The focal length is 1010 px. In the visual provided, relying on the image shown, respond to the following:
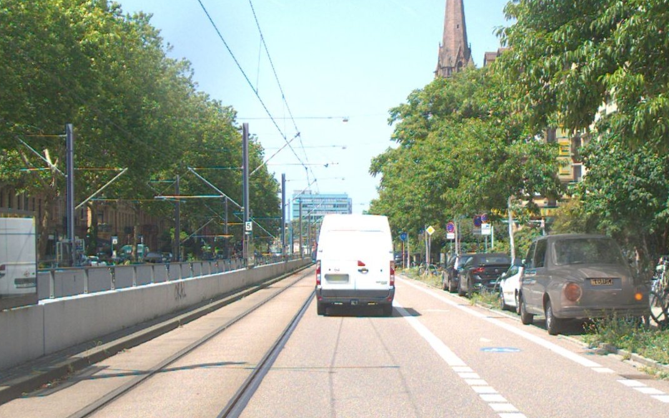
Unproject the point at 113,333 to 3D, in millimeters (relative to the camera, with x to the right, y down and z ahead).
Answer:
(-3964, 2136, 18202)

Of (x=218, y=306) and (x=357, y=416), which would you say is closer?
(x=357, y=416)

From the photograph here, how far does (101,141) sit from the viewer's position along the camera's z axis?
69.3 meters

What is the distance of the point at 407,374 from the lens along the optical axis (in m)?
13.5

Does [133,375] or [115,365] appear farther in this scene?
[115,365]

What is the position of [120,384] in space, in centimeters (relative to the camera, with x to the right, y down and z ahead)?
(-268, 210, 1265)

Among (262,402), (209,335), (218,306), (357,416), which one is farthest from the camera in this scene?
(218,306)

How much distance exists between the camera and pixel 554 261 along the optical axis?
19530 mm

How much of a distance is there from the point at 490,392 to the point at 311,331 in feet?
31.8

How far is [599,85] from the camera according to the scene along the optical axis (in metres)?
15.3

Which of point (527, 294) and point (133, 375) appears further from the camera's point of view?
point (527, 294)

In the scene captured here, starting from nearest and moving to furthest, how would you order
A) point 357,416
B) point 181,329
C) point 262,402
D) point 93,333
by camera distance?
point 357,416 < point 262,402 < point 93,333 < point 181,329

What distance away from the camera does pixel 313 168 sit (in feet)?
150

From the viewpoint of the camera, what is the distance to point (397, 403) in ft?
35.6

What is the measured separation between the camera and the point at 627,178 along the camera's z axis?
28274mm

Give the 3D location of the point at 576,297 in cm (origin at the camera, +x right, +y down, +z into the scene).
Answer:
(467, 163, 1929)

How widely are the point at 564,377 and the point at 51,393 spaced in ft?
21.4

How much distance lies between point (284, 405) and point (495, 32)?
7.75m

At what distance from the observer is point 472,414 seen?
997cm

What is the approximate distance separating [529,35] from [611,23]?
1.71 meters

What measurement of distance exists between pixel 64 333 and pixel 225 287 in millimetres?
21074

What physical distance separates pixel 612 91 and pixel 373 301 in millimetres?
11789

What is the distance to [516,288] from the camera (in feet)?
86.6
